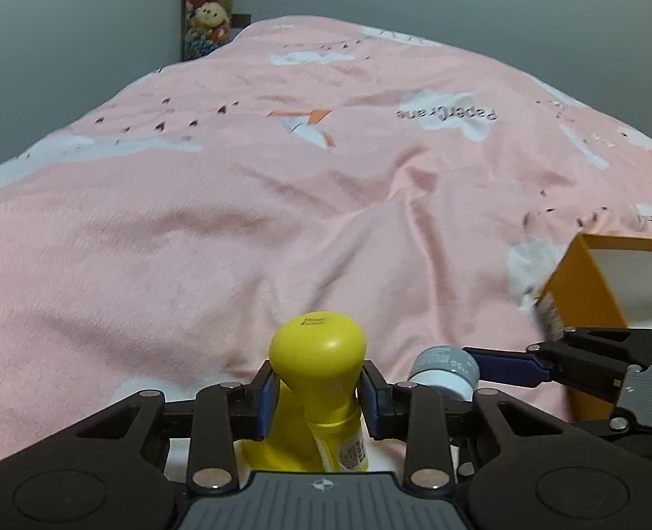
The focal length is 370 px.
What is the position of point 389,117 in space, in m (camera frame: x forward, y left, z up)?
(0.541, -0.099, 0.230)

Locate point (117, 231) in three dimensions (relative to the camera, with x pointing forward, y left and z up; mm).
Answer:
(157, 100, 17)

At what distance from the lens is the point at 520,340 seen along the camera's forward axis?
10.99 inches

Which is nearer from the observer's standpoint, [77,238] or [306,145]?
[77,238]

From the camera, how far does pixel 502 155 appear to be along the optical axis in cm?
50.8

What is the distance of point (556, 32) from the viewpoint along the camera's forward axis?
1.467 meters

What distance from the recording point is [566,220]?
1.241 feet

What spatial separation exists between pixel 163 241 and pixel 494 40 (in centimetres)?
213.0

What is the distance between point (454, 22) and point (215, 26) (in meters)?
1.264

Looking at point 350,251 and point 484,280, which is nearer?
point 350,251

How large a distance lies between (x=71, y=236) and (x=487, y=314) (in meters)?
0.293

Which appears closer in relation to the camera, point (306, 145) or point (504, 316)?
point (504, 316)

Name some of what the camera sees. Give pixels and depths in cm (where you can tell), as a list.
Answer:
- open orange box [584,308]: 25.1 cm
- yellow bottle [315,347]: 12.3 cm
- pink bedcover [220,227]: 22.2 cm
- jar [445,370]

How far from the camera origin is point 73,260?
131 mm

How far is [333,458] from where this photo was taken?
0.450 ft

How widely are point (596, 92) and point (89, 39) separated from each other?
2618 millimetres

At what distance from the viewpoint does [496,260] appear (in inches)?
12.42

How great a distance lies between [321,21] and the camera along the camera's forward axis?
0.973 meters
